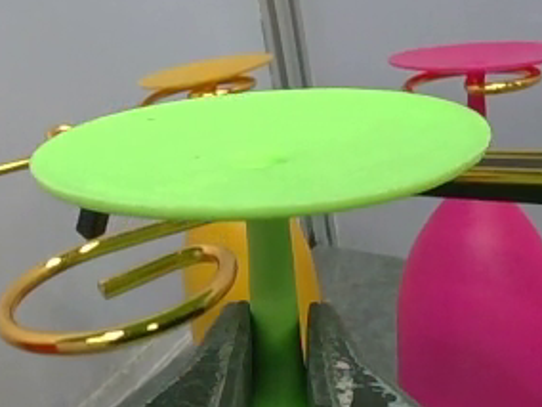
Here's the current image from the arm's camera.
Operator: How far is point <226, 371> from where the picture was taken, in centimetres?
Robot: 10.5
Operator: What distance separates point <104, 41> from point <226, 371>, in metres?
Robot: 0.518
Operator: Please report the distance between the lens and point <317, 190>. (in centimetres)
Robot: 10.0
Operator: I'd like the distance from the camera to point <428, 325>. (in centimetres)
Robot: 32.9
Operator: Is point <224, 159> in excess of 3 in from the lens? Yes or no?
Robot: yes
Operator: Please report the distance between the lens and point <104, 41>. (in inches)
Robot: 23.0
